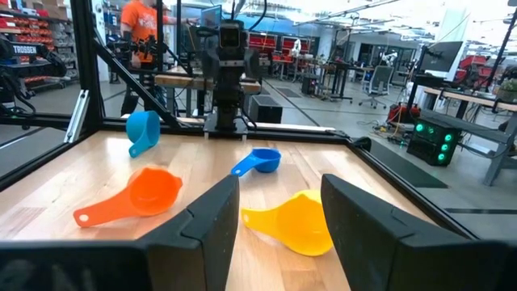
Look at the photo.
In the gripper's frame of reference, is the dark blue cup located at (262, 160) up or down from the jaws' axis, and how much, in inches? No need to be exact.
7 inches down
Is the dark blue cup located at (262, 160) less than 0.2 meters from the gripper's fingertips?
nope
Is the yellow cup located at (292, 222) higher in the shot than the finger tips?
nope
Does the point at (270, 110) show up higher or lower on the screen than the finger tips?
higher
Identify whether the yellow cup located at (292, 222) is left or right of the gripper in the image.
right
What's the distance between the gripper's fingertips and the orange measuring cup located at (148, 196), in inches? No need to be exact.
about 13 inches
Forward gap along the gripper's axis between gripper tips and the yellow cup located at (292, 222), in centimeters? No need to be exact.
about 20 centimeters
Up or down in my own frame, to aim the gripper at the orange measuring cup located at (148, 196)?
down
